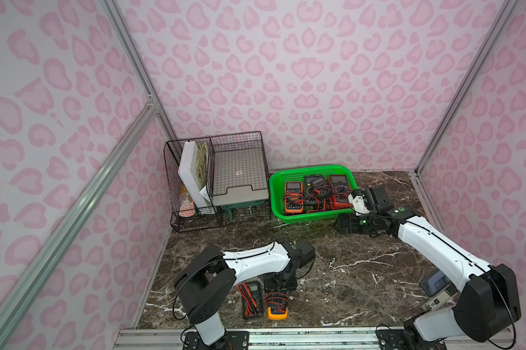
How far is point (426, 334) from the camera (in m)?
0.616
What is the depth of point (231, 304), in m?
0.831
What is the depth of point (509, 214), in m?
0.777
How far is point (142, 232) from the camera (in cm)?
90.7
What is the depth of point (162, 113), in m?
0.983
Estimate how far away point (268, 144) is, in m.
1.147
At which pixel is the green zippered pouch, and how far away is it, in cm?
(240, 176), 93.4 cm
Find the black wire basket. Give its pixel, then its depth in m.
(202, 174), 0.976 m
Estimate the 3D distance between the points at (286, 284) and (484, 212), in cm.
75.2
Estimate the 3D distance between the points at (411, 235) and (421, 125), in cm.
72.0
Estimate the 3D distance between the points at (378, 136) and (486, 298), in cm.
83.2
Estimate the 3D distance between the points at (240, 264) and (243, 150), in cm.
75.8
